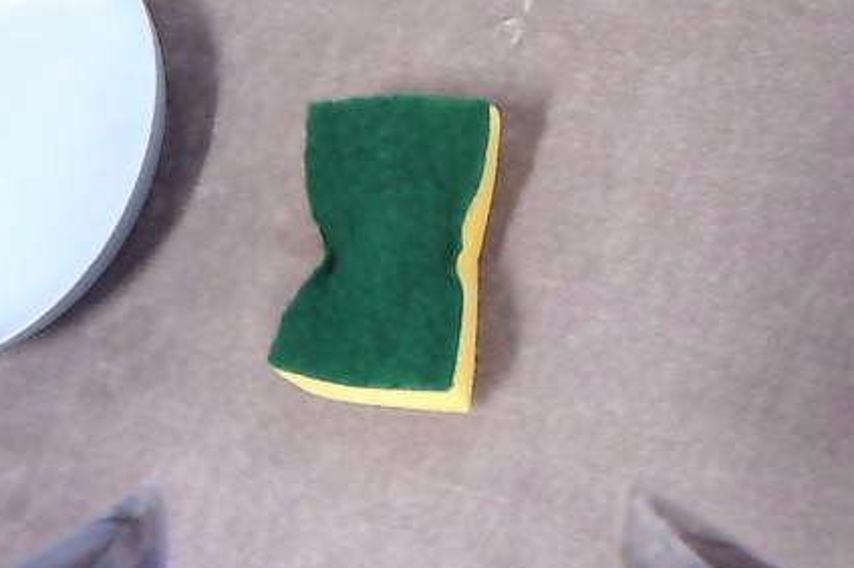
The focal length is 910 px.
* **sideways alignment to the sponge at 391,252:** 0.1 centimeters to the left
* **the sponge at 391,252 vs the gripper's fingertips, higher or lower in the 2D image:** higher
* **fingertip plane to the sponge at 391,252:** 17.2 centimeters
